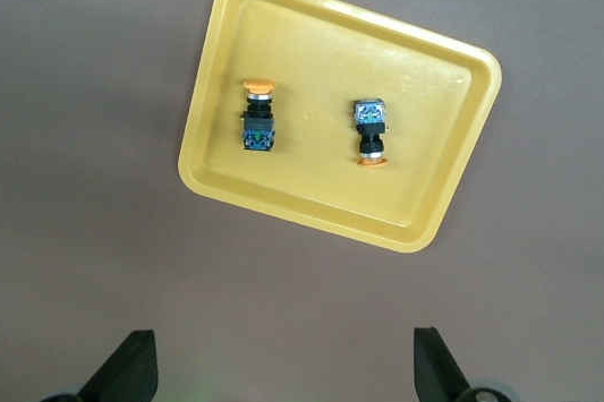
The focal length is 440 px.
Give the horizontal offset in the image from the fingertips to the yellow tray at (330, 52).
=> Right: 3.3 cm.
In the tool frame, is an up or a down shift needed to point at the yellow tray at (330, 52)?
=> Up.
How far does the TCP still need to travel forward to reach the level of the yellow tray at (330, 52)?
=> 37.1 cm.
